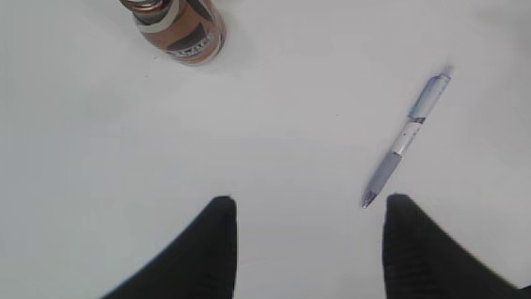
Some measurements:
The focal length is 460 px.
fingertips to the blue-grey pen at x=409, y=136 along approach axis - 270 mm
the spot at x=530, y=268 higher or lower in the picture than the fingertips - Lower
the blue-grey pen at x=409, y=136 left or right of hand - Right
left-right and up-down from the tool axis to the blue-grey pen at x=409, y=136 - Right by 90 mm, down by 98 mm
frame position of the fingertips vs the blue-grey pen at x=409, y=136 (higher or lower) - Lower
